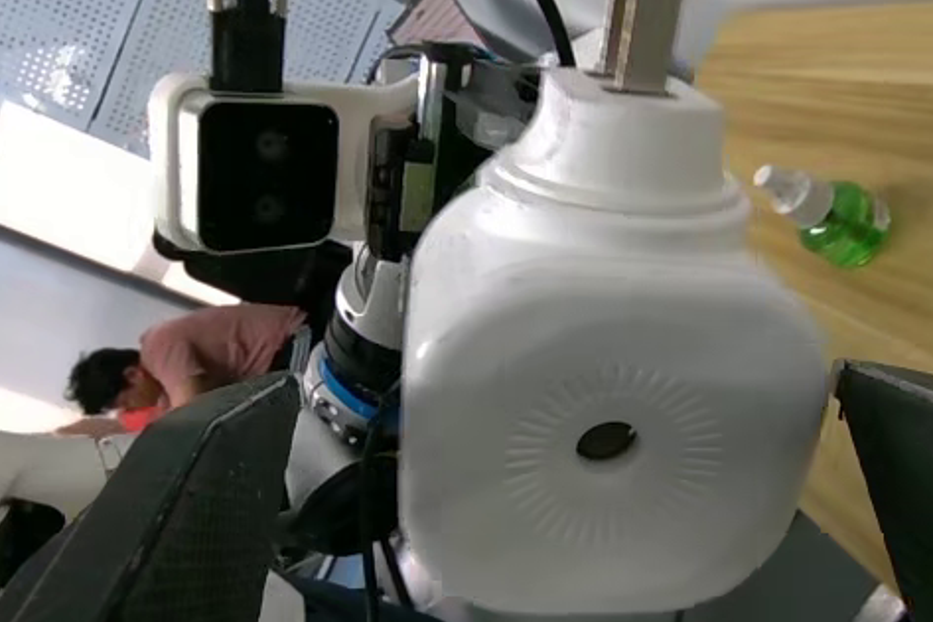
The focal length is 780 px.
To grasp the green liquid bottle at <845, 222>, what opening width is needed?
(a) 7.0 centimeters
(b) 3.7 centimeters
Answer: (b)
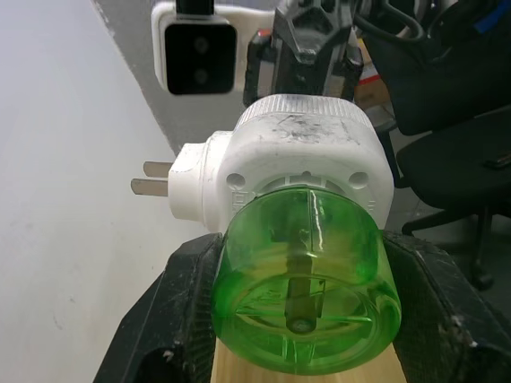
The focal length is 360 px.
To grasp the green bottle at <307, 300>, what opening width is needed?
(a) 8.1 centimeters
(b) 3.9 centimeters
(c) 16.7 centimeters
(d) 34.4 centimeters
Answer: (b)
